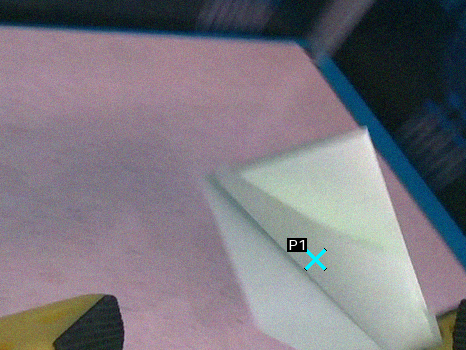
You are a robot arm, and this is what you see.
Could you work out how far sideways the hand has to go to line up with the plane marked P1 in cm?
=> 1.4 centimeters right
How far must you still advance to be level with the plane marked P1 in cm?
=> 10.7 centimeters
